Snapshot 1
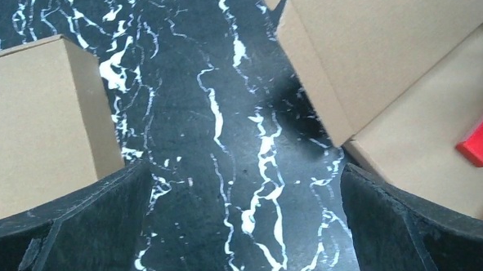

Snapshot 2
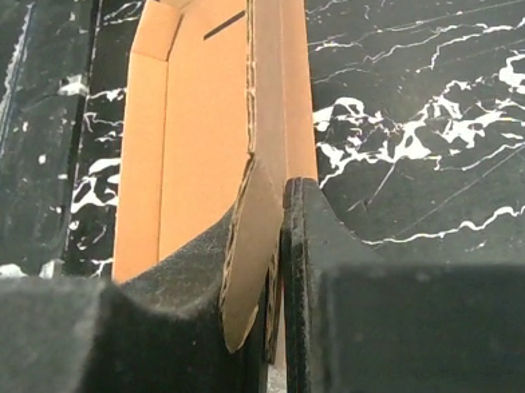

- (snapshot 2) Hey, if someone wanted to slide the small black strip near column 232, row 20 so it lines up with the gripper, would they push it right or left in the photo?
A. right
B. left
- A.
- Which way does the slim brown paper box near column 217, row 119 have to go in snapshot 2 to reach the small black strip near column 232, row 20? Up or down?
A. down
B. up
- B.
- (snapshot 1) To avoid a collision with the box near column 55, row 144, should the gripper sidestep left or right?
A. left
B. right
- B.
